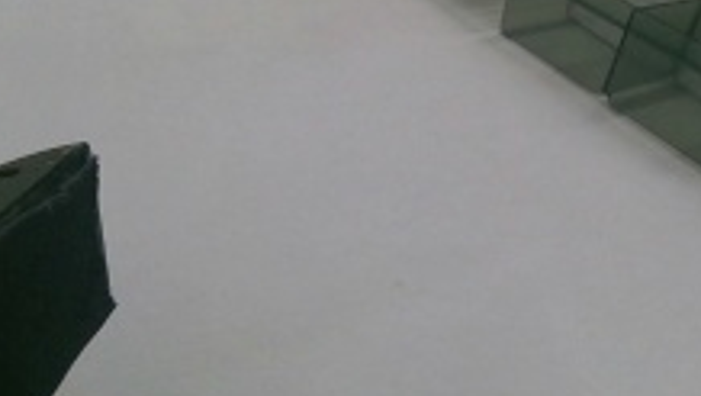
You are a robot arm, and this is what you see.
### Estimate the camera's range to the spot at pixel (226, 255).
190 millimeters.

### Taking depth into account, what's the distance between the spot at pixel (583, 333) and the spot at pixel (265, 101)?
132 millimeters.

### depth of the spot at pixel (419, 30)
305 millimeters.

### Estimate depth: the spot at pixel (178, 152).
220 millimeters.

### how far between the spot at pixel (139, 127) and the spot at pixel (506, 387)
139 millimeters.

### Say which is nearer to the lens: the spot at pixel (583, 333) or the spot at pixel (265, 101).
The spot at pixel (583, 333).

